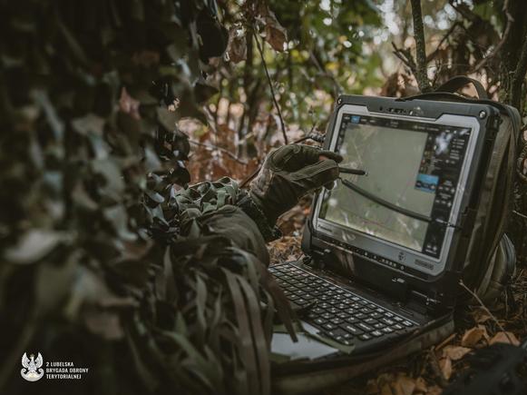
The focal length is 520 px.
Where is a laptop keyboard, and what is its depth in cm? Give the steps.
Position in the image: (337, 309)
Opposite edges: (268, 269), (395, 336)
Apparent span = √((395 − 268)² + (336 − 269)²) = 144 px
Physical span ≈ 17.6 cm
Depth = focal length × physical span ÷ apparent span = 520 × 17.6 ÷ 144 = 63.6 cm
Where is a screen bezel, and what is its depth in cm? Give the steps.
Position in the image: (385, 244)
Opposite edges: (373, 253), (444, 115)
Apparent span = √((444 − 373)² + (253 − 115)²) = 155 px
Physical span ≈ 20.1 cm
Depth = focal length × physical span ÷ apparent span = 520 × 20.1 ÷ 155 = 67.4 cm
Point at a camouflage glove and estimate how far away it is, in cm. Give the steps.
Position in the image: (292, 177)
Opposite edges: (253, 202), (333, 152)
Apparent span = √((333 − 253)² + (202 − 152)²) = 94 px
Physical span ≈ 13.0 cm
Depth = focal length × physical span ÷ apparent span = 520 × 13.0 ÷ 94 = 71.9 cm
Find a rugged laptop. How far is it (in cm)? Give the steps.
Position in the image: (387, 224)
Opposite edges: (320, 359), (445, 103)
Apparent span = √((445 − 320)² + (359 − 103)²) = 285 px
Physical span ≈ 36.6 cm
Depth = focal length × physical span ÷ apparent span = 520 × 36.6 ÷ 285 = 66.8 cm
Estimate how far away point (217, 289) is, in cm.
53.5
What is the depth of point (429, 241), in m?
0.64
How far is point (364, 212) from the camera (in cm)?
72.3
